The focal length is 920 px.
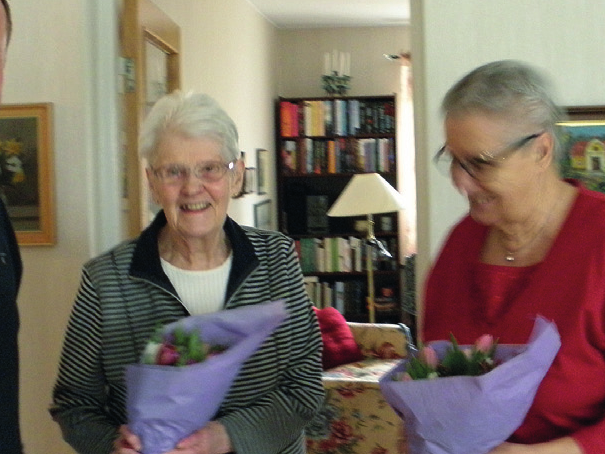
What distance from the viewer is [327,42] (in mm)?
8737

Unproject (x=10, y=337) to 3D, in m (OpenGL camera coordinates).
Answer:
(-0.49, -0.19, -1.54)

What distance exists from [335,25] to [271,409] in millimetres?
7070

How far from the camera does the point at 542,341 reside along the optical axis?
1378 millimetres

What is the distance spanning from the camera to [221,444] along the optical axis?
1769mm

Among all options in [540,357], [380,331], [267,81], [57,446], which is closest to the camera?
[540,357]

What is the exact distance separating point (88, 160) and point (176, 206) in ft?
3.32

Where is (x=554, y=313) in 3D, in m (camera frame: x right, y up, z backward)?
(0.41, -0.14, -1.50)

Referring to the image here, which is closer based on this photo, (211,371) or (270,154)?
(211,371)

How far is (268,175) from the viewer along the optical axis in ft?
26.3

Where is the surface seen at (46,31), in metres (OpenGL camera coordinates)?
(-0.78, 0.59, -2.80)

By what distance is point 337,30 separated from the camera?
8.72 meters

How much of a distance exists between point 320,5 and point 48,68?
4.87m

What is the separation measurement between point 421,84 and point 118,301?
1277mm

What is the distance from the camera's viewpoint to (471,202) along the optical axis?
63.2 inches

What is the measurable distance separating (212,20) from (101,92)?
9.34ft

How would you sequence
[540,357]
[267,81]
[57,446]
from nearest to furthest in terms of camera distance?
[540,357] → [57,446] → [267,81]

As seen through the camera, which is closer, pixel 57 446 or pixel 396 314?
pixel 57 446

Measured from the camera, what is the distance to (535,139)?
153 centimetres

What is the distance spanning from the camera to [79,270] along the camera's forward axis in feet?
9.19

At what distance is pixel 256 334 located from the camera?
164 cm

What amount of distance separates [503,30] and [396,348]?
10.1 ft

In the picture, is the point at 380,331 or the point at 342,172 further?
the point at 342,172
